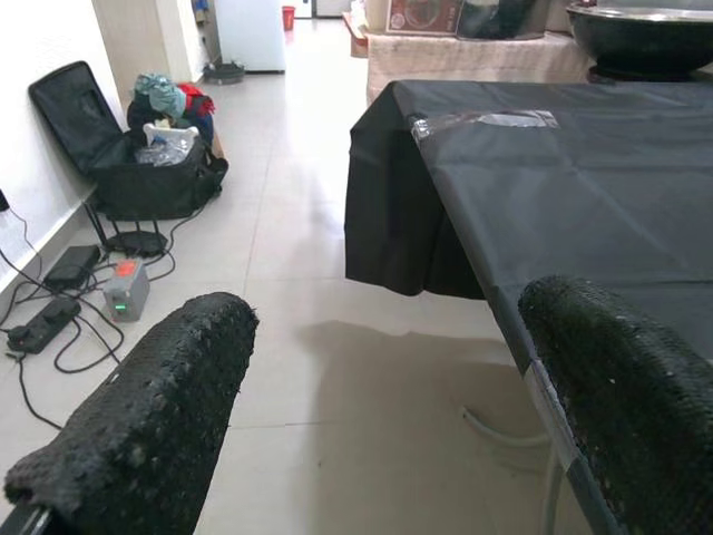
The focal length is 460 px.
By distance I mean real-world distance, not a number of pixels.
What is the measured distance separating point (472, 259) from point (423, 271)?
65.2 cm

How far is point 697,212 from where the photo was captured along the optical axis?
38.1 centimetres

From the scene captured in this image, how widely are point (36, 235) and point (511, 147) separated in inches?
55.54

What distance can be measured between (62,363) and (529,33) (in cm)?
144.5

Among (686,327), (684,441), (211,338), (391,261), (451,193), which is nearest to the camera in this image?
(684,441)

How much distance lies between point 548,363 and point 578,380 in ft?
0.040

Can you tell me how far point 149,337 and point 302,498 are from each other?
2.908 feet

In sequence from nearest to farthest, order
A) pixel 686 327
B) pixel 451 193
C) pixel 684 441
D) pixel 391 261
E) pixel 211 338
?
pixel 684 441 < pixel 211 338 < pixel 686 327 < pixel 451 193 < pixel 391 261

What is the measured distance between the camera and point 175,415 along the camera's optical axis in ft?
0.212

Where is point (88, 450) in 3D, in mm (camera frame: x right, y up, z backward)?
(-33, -23, -55)

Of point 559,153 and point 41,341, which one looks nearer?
point 559,153

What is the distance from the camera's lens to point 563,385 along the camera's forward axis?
8.7 centimetres

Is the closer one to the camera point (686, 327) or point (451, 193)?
point (686, 327)

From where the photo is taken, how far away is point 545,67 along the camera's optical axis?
46.85 inches

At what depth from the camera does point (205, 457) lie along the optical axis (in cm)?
7.5

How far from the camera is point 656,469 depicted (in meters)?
0.063

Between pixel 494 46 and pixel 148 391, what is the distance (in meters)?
1.288

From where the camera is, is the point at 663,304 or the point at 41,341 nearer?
the point at 663,304

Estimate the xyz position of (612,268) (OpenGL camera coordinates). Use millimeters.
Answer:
(177, -2, -315)

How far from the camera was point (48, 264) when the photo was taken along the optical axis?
138.0cm

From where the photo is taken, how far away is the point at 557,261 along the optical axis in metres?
0.320

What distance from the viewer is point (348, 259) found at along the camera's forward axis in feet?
3.506

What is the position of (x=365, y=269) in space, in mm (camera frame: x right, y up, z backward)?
(16, -10, -1068)
